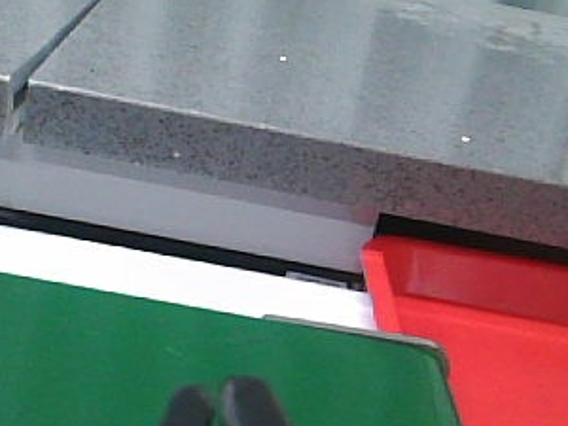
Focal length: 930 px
### The point at (309,269) is how far from the camera?
Approximately 0.58 m.

### The point at (515,241) is how far from the camera?
It's about 0.56 m away.

### Which of these is closer to the viewer: the point at (294,356) or the point at (0,53)?
The closer one is the point at (294,356).

### Distance of the point at (379,135) from camera < 1 m? Return a boolean.
true

